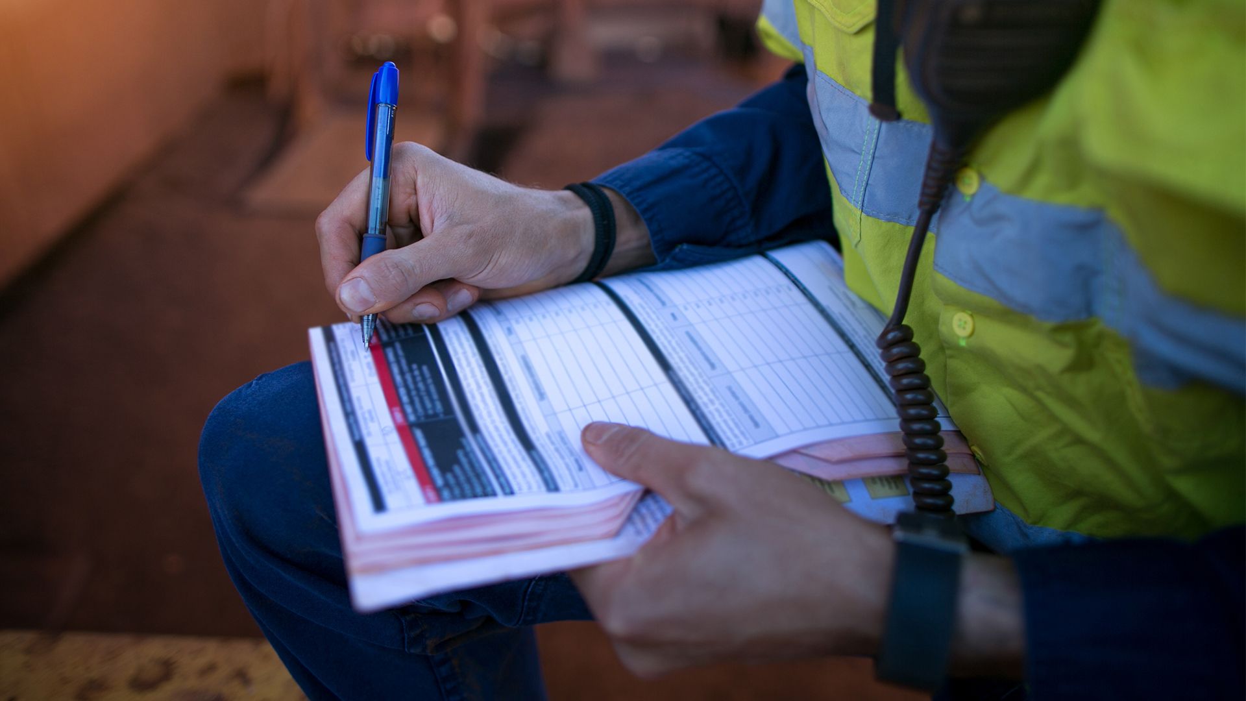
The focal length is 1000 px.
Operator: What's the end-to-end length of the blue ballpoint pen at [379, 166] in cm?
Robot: 14.4
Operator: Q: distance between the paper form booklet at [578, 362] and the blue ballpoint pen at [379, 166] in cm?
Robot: 14.6
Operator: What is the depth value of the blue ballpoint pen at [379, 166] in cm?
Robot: 51.1
